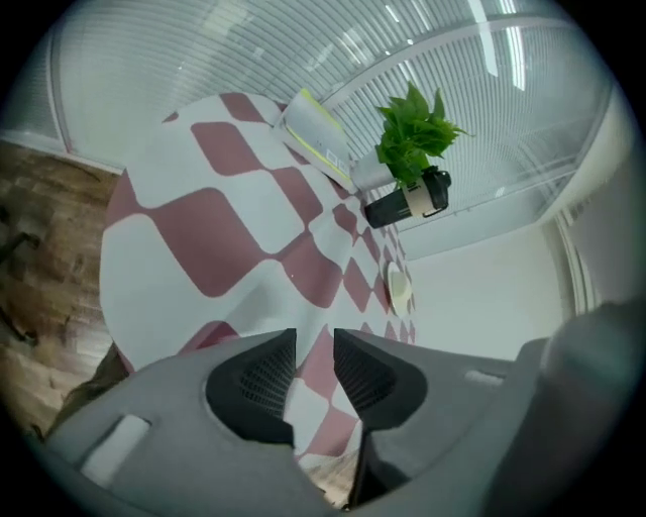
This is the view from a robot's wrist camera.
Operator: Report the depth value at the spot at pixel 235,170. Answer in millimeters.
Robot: 138 millimeters
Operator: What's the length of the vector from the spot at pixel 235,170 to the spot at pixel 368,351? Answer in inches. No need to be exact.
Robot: 8 inches
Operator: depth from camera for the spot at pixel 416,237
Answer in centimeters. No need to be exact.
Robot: 136 centimeters
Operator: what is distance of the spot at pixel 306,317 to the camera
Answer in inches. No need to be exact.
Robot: 6 inches
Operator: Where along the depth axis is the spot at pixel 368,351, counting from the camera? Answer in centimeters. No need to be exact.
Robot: 7 centimeters
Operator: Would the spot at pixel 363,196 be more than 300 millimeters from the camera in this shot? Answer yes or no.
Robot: yes
